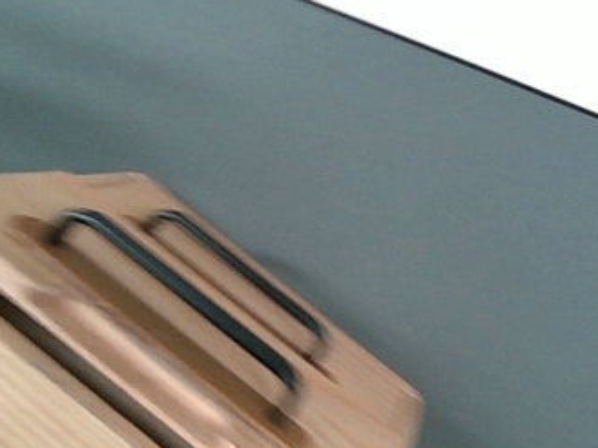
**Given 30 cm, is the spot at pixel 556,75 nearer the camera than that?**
No.

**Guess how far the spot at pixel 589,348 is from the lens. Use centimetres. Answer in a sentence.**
From the lens, the spot at pixel 589,348 is about 59.4 cm away.

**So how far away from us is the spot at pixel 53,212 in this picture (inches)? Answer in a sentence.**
The camera sees the spot at pixel 53,212 at a depth of 17.0 in.

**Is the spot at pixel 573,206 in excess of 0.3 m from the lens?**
Yes.

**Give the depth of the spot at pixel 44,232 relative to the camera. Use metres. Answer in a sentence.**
The spot at pixel 44,232 sits 0.396 m from the camera.

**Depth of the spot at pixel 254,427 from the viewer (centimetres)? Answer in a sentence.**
The spot at pixel 254,427 sits 35.4 cm from the camera.

